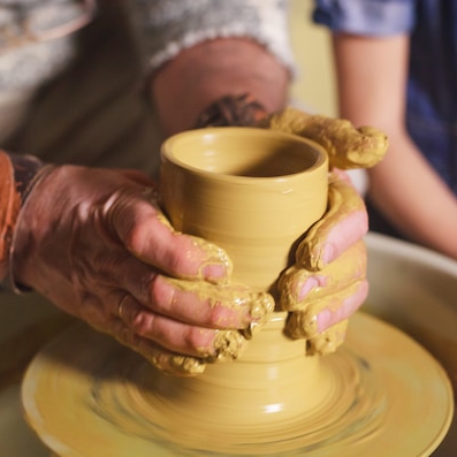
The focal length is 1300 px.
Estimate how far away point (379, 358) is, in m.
0.702
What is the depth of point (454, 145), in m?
0.965
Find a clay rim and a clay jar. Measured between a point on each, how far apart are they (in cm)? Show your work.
Clay rim: pixel (241, 134), depth ≈ 66.9 cm
Clay jar: pixel (258, 245), depth ≈ 61.4 cm
Difference across the image ≈ 5.7 cm
Depth difference = 66.9 - 61.4 = 5.5 cm
Straight-line distance = sqrt(difference across the image^2 + depth difference^2) = sqrt(5.7^2 + 5.5^2) = 7.9 cm
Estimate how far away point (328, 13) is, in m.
0.911
